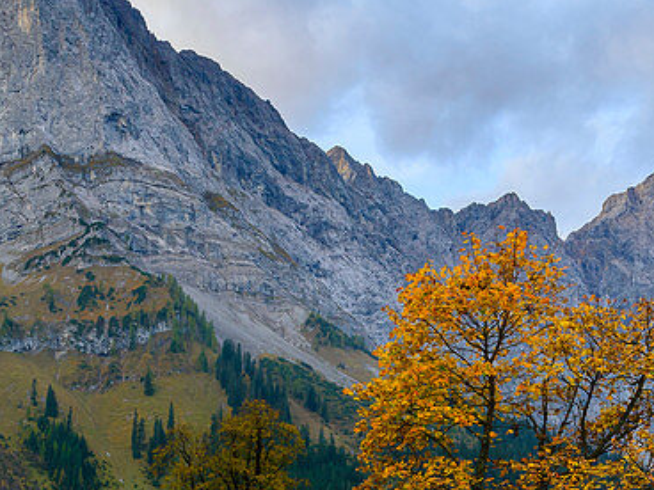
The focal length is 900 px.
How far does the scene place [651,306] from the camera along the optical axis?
1253 inches

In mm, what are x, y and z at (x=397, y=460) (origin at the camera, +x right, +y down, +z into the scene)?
(2484, 7605, 30986)

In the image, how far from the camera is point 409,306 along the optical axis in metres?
29.9

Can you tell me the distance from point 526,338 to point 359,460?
24.5 feet

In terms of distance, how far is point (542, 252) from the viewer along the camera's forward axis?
31280 millimetres

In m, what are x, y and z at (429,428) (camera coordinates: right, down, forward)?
(3.45, 6.23, 29.78)

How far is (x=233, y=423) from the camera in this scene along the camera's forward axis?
239ft

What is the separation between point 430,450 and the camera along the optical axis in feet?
102

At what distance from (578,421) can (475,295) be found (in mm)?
5895

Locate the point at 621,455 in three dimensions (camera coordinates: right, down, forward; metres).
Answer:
(9.66, 6.96, 29.13)

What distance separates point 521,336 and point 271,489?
47354mm

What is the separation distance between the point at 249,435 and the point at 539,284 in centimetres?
4709

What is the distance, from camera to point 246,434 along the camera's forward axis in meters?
74.0

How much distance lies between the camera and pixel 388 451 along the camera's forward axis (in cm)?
3160

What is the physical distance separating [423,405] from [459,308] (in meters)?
3.57

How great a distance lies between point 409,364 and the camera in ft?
97.3

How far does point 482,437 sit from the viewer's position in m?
30.4
